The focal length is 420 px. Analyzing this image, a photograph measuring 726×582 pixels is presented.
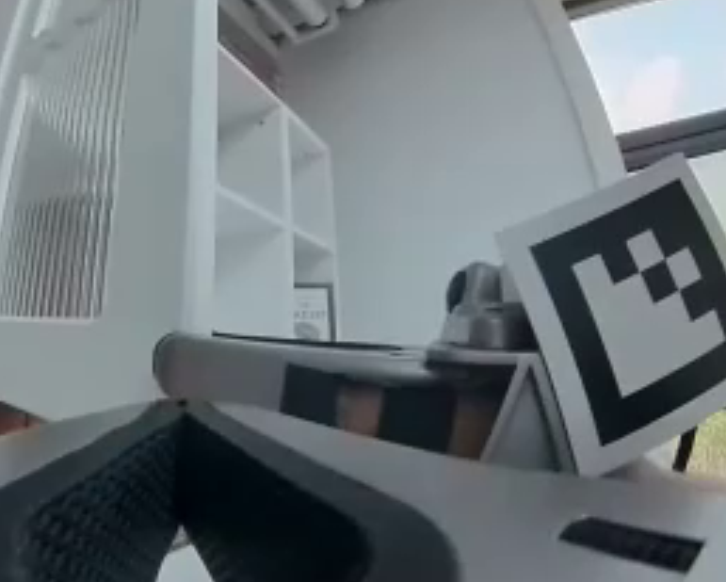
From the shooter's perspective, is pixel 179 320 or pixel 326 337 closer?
pixel 179 320

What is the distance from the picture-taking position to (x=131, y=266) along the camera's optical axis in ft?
0.585

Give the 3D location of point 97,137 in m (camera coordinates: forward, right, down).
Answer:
(0.206, -0.153, -0.089)

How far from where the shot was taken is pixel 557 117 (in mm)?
1392

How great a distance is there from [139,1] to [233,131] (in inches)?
33.53

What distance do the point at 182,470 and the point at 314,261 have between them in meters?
1.126

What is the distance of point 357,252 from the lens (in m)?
1.545

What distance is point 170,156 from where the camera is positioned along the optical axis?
0.175m

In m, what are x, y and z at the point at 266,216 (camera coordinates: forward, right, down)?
(0.867, -0.191, -0.152)

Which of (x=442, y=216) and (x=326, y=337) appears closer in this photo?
(x=326, y=337)

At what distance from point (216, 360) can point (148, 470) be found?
0.195 feet

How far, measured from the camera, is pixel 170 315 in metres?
0.171

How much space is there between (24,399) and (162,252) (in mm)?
132

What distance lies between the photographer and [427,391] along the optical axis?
0.427 feet

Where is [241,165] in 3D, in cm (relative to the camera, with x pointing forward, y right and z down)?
(98.8, -28.3, -30.4)

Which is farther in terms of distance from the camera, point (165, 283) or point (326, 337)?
point (326, 337)

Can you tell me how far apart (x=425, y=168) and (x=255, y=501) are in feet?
4.940

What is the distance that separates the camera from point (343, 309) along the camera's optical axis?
153.9 cm

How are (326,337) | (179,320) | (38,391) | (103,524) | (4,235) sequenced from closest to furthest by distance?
(103,524)
(179,320)
(38,391)
(4,235)
(326,337)

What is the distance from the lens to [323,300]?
1.185m

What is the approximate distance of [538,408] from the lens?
11.5 cm

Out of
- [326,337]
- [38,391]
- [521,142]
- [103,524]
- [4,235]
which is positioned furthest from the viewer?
[521,142]

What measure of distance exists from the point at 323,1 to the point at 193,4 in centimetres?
152.9
